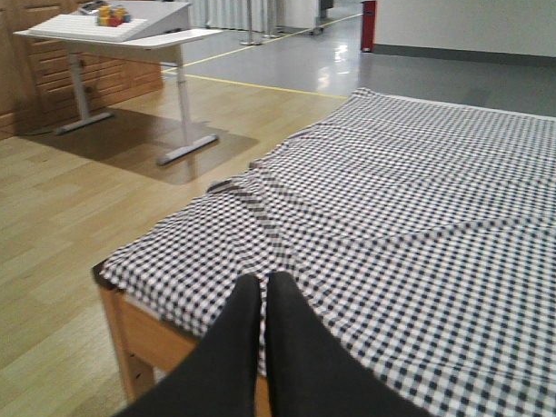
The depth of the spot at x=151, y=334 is 93.5 cm.
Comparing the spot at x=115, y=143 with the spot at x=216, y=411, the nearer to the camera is the spot at x=216, y=411.
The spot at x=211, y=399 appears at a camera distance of 6.5 cm.
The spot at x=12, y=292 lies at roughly 158.6 cm from the camera.
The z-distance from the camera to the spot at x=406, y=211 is 105.4 cm.
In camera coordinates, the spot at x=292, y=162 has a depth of 131.4 cm.
